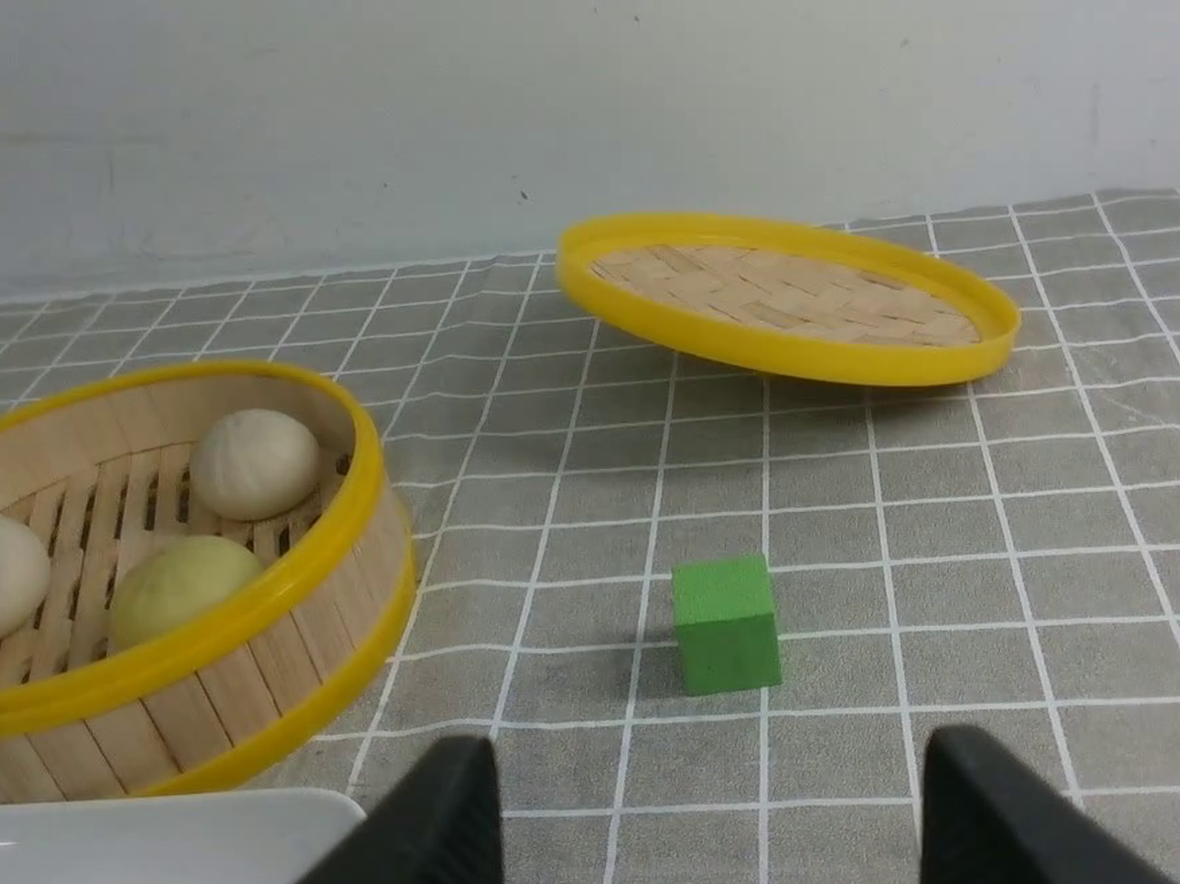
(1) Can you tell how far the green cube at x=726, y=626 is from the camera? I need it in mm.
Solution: About 414 mm
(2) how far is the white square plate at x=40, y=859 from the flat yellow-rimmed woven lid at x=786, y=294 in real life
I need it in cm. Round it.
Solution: About 42 cm
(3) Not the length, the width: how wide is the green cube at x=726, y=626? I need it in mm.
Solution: About 34 mm
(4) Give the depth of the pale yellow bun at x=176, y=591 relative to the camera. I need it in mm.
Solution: About 422 mm
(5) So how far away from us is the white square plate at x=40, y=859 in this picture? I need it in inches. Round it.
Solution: About 16 in
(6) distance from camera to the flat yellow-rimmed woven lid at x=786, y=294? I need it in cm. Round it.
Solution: About 64 cm
